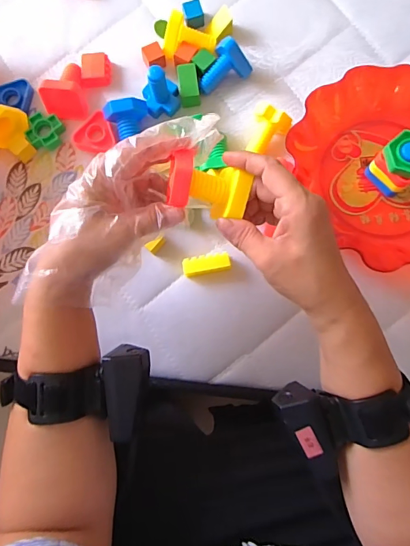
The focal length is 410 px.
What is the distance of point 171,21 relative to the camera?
42.3 cm

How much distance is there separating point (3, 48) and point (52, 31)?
5.9cm

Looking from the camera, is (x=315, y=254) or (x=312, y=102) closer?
(x=315, y=254)

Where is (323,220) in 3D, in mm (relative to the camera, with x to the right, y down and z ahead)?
(79, -35, 272)

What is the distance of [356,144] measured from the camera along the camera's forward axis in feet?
1.437

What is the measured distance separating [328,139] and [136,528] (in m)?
0.406

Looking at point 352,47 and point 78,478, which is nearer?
point 78,478

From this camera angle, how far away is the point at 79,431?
0.996 ft

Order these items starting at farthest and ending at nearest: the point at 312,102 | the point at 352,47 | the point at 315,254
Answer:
the point at 352,47 > the point at 312,102 > the point at 315,254

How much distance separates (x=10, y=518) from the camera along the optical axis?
0.952ft

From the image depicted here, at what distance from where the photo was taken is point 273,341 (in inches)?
16.35

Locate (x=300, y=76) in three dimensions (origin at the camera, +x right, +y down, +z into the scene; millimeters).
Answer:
(106, -218, 450)

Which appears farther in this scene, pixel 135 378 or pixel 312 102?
pixel 312 102

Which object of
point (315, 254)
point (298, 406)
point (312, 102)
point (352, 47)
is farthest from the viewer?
point (352, 47)

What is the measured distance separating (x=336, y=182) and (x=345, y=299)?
0.195 m

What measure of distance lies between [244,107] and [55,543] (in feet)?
1.405

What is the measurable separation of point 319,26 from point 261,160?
28.4 cm

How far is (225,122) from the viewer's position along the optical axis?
1.484ft

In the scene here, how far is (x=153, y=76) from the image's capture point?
40.3 cm

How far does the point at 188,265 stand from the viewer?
413mm

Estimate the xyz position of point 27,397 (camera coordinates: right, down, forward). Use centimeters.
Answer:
(-12.7, 8.9, 29.5)

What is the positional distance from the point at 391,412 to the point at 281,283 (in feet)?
0.396

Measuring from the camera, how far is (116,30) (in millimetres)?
463
